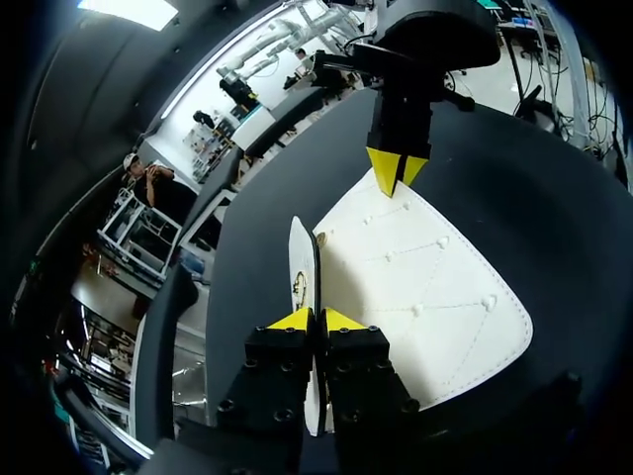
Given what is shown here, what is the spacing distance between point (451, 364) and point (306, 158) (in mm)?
525

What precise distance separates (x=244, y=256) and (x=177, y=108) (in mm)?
6060

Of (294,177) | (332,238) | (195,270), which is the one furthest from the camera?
(195,270)

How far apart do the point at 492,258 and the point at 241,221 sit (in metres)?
0.577

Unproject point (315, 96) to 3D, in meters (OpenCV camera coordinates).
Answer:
(-0.009, -0.963, 1.228)

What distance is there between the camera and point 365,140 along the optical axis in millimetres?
384

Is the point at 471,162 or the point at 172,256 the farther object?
the point at 172,256

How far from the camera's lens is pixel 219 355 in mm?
309

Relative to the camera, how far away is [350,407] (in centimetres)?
4.9

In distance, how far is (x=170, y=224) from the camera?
3512 mm

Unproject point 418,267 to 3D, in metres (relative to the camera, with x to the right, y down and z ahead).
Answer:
(0.060, 0.019, 0.112)

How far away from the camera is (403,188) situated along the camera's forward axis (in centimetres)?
15.4

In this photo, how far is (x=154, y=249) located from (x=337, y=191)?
3981mm

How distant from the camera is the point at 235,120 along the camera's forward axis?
169.10 inches

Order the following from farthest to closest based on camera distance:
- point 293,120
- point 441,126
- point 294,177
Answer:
point 293,120, point 294,177, point 441,126

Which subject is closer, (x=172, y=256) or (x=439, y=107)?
(x=439, y=107)

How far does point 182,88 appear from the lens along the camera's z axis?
11.774ft

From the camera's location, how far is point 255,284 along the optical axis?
35.3cm

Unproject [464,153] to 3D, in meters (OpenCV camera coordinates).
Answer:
(0.196, -0.108, 0.211)

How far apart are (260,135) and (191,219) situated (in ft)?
2.783

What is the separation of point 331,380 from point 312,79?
16.204ft

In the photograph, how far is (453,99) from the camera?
12.9 centimetres

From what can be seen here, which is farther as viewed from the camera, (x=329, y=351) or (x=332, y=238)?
(x=332, y=238)
